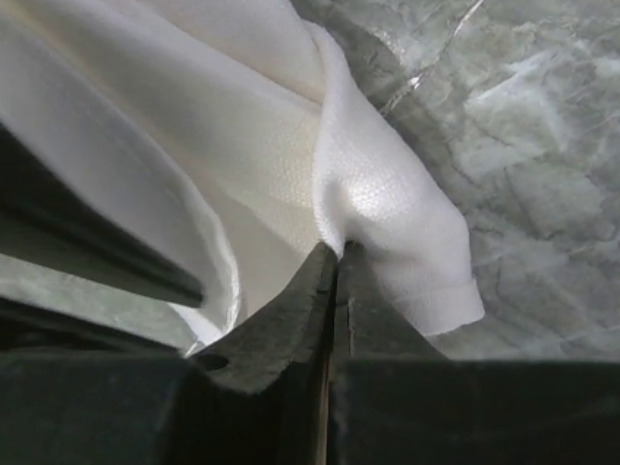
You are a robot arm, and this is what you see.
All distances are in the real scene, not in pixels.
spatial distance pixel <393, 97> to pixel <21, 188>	3 in
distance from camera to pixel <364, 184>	5 in
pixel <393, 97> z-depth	6 in
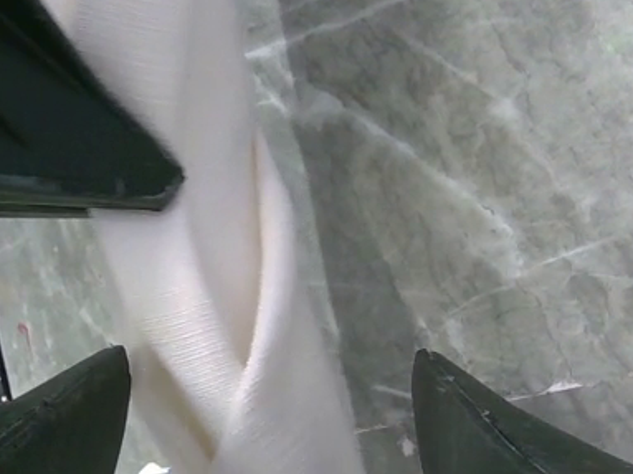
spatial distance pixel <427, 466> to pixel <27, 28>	5 in
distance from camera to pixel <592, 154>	7 in
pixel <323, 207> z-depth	9 in
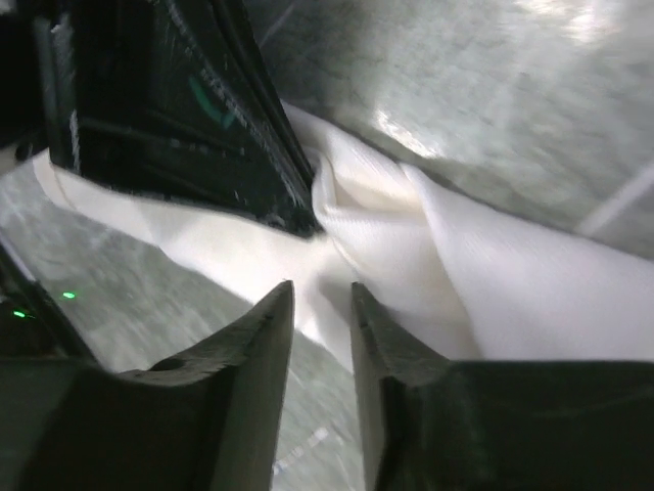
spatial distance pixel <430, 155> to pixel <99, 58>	4 in
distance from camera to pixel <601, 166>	4 in
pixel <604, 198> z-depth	4 in
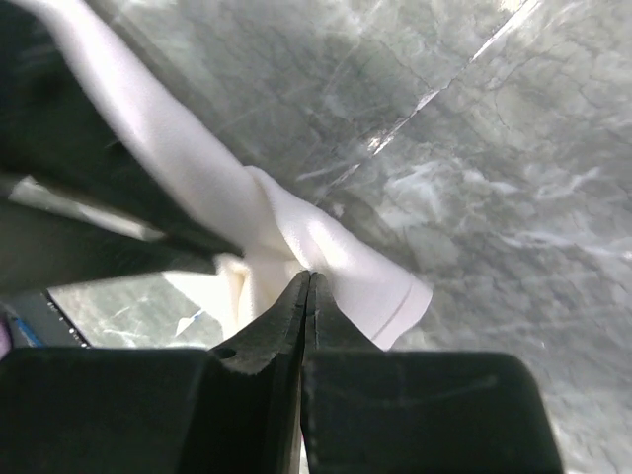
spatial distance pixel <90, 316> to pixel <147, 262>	9 in
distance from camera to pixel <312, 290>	5 in
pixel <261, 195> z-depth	7 in
